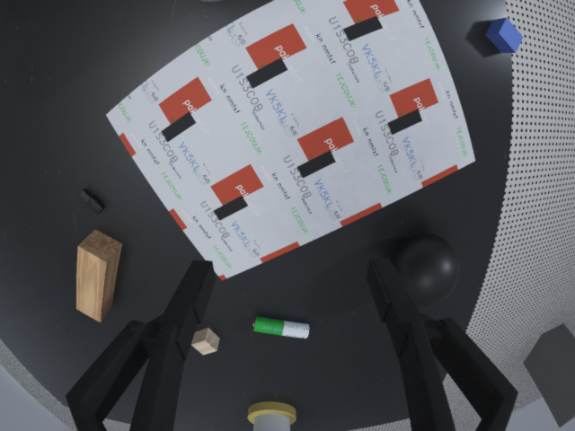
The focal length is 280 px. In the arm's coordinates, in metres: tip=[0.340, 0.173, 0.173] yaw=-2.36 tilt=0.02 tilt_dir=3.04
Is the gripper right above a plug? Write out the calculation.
Plug: pixel (92, 201)
Spot straight below the gripper: (288, 188)
Error right in the image ≈ -0.202 m
Error up in the image ≈ -0.003 m
Image right, in the arm's axes = (cos(yaw), sin(yaw)) = (cos(-2.36), sin(-2.36)) = (-0.710, -0.704)
Image up, in the arm's axes = (-sin(yaw), cos(yaw)) = (0.704, -0.710)
Move = error right × image right + error up × image up = -0.202 × (-0.710, -0.704) + (-0.003) × (0.704, -0.710) = (0.141, 0.144) m
New position = tip + move = (0.340, 0.173) + (0.141, 0.144) = (0.481, 0.317) m
Length of the move = √(0.141² + 0.144²) = 0.202 m
Lined up (within 0.02 m)? 0.202 ≥ 0.02, so no
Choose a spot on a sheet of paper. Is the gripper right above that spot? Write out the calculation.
Sheet of paper: pixel (296, 125)
Spot straight below the gripper: (288, 188)
Error right in the image ≈ 0.007 m
Error up in the image ≈ 0.057 m
Image right, in the arm's axes = (cos(yaw), sin(yaw)) = (cos(-2.36), sin(-2.36)) = (-0.710, -0.704)
Image up, in the arm's axes = (-sin(yaw), cos(yaw)) = (0.704, -0.710)
Move = error right × image right + error up × image up = 0.007 × (-0.710, -0.704) + 0.057 × (0.704, -0.710) = (0.035, -0.045) m
New position = tip + move = (0.340, 0.173) + (0.035, -0.045) = (0.375, 0.128) m
Length of the move = √(0.035² + (-0.045)²) = 0.057 m
Lined up (within 0.02 m)? 0.057 ≥ 0.02, so no
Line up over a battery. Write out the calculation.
Battery: pixel (280, 328)
Spot straight below the gripper: (288, 188)
Error right in the image ≈ -0.011 m
Error up in the image ≈ -0.166 m
Image right, in the arm's axes = (cos(yaw), sin(yaw)) = (cos(-2.36), sin(-2.36)) = (-0.710, -0.704)
Image up, in the arm's axes = (-sin(yaw), cos(yaw)) = (0.704, -0.710)
Move = error right × image right + error up × image up = -0.011 × (-0.710, -0.704) + (-0.166) × (0.704, -0.710) = (-0.109, 0.126) m
New position = tip + move = (0.340, 0.173) + (-0.109, 0.126) = (0.231, 0.299) m
Length of the move = √((-0.109)² + 0.126²) = 0.167 m
Lined up already (within 0.02 m)? 0.167 ≥ 0.02, so no
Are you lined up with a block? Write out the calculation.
Block: pixel (205, 341)
Spot straight below the gripper: (288, 188)
Error right in the image ≈ -0.104 m
Error up in the image ≈ -0.186 m
Image right, in the arm's axes = (cos(yaw), sin(yaw)) = (cos(-2.36), sin(-2.36)) = (-0.710, -0.704)
Image up, in the arm's axes = (-sin(yaw), cos(yaw)) = (0.704, -0.710)
Move = error right × image right + error up × image up = -0.104 × (-0.710, -0.704) + (-0.186) × (0.704, -0.710) = (-0.057, 0.205) m
New position = tip + move = (0.340, 0.173) + (-0.057, 0.205) = (0.283, 0.378) m
Length of the move = √((-0.057)² + 0.205²) = 0.213 m
Lined up (within 0.02 m)? 0.213 ≥ 0.02, so no
